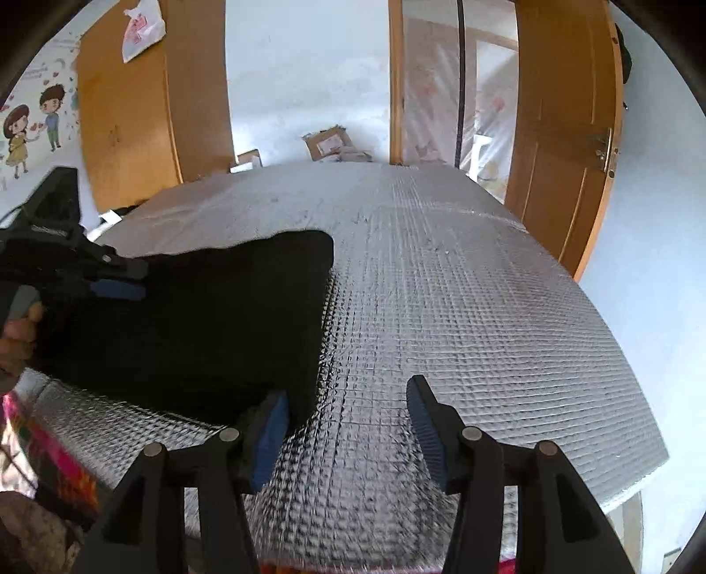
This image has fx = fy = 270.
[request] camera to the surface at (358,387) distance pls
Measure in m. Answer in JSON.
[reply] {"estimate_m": 0.135}
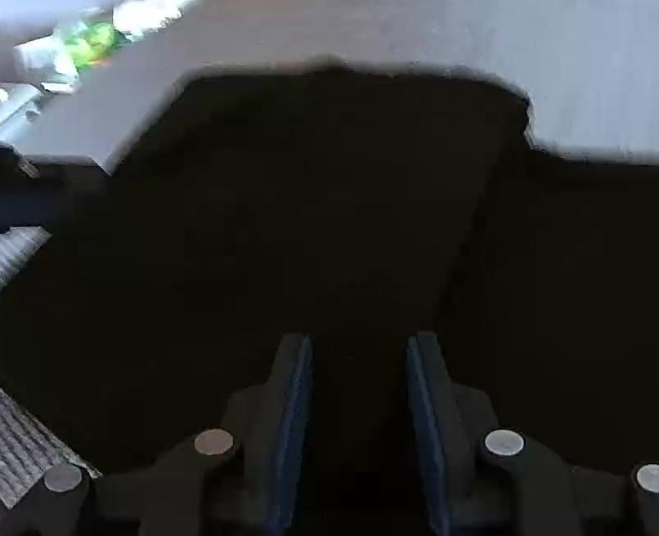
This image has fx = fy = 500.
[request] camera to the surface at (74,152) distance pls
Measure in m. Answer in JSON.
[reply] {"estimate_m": 0.300}
